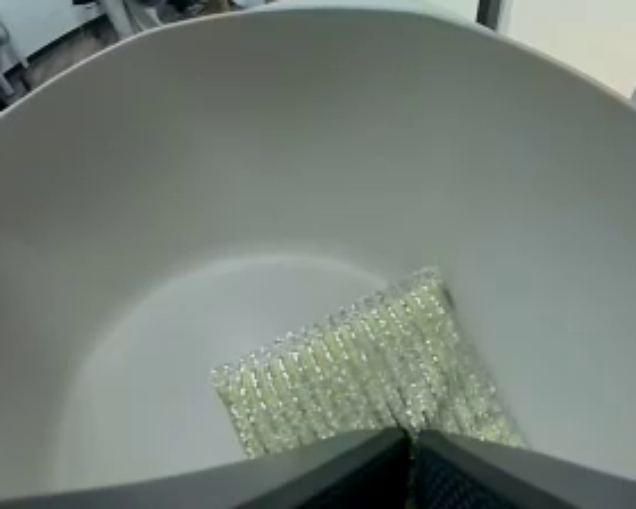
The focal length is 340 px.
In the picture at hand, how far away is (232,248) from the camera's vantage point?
179mm

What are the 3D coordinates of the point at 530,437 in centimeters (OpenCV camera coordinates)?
(7.9, 7.3, 10.6)

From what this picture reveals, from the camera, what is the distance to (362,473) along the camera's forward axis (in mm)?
82

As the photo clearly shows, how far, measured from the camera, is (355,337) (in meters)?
0.136

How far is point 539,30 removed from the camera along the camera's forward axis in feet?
3.832

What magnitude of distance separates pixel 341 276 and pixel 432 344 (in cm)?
5.4

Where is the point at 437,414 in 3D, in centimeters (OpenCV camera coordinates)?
(4.3, 6.2, 11.7)

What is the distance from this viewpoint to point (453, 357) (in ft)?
0.404

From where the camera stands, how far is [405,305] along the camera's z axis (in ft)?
0.440

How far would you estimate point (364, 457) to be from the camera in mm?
88

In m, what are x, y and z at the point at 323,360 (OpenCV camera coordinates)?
(0.001, 0.043, 0.137)

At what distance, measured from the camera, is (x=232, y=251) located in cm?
17.9

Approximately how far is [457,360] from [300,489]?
0.262ft

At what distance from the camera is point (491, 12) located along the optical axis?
4.243ft
